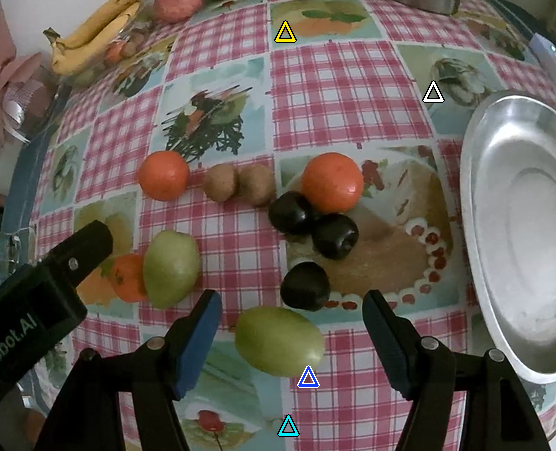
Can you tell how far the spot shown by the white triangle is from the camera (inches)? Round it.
6
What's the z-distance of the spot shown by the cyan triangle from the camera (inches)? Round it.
5
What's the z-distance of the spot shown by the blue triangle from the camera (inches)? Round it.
5
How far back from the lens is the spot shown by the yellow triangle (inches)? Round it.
8
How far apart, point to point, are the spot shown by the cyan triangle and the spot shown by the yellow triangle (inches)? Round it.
14
